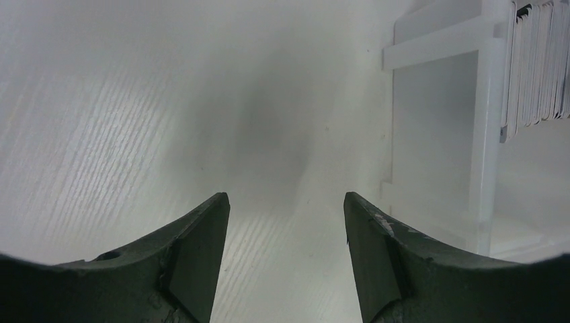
Operator: What is the distance between the camera and the spot at (435, 213)?
Robot: 16.3 cm
Operator: i need the depth for the spot at (128, 194)
Robot: 15.9 cm
Operator: Give me the direct distance from the spot at (253, 15) to the spot at (204, 144).
Robot: 7.9 cm
